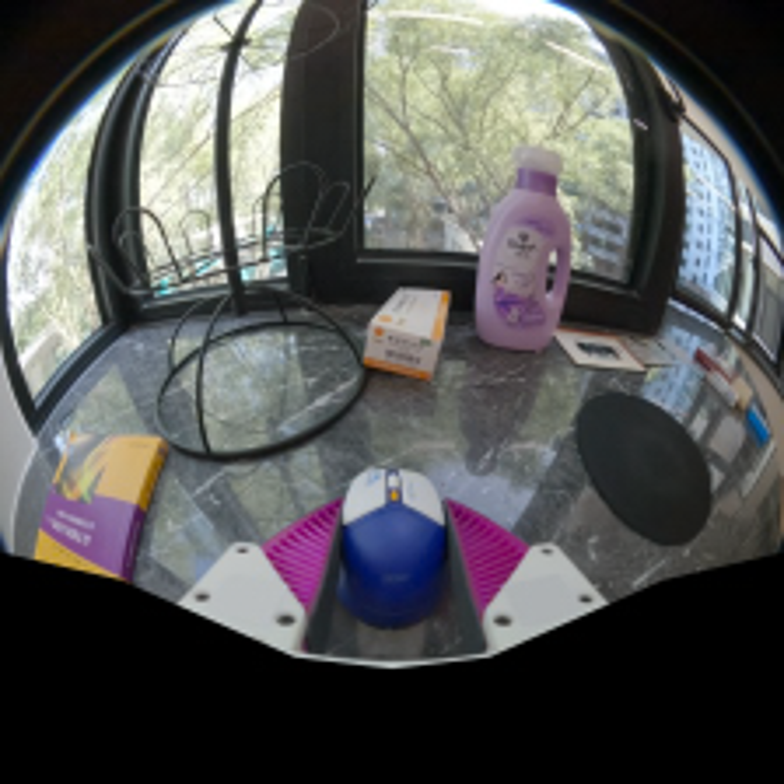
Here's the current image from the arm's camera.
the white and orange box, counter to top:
0.058 metres.
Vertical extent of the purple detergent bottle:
0.256 metres.
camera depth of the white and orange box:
0.298 metres.
